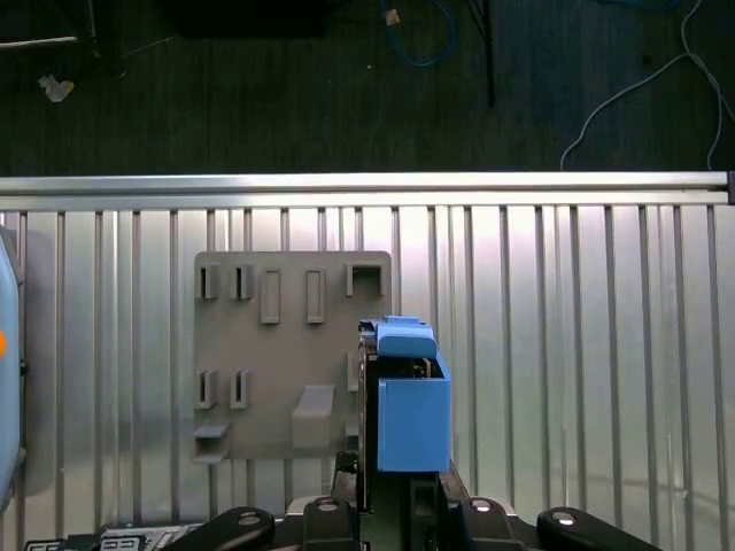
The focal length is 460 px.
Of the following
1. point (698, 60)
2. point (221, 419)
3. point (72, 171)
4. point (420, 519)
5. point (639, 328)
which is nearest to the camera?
point (420, 519)

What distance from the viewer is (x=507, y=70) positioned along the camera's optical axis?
1345 mm

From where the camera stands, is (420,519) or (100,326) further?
(100,326)

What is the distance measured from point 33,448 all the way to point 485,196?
0.549 metres

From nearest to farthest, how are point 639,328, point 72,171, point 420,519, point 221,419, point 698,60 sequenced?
point 420,519 → point 221,419 → point 639,328 → point 72,171 → point 698,60

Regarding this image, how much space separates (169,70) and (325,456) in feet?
4.109

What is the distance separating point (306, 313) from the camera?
1.556ft

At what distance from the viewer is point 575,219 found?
502 millimetres

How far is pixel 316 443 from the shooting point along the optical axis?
1.112 ft

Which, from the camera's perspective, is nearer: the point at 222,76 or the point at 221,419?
the point at 221,419

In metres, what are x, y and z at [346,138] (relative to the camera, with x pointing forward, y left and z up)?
(1.310, 0.063, 0.412)

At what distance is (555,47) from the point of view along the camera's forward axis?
135.7cm

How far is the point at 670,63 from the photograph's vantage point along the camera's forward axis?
1.375 m

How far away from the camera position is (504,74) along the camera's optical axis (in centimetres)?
134.4

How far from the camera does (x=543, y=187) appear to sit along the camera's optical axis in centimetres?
50.3

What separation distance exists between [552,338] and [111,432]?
483 millimetres

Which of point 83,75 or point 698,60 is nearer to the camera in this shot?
point 83,75

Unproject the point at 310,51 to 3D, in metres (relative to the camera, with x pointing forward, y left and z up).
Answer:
(1.311, 0.167, 0.669)

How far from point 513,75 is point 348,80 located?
0.494m

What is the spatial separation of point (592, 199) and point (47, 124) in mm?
1442

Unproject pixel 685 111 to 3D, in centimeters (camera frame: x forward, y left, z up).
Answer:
(137.1, -96.8, 51.7)

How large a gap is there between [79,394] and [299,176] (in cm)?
32.7

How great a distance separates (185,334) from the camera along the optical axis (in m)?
0.479
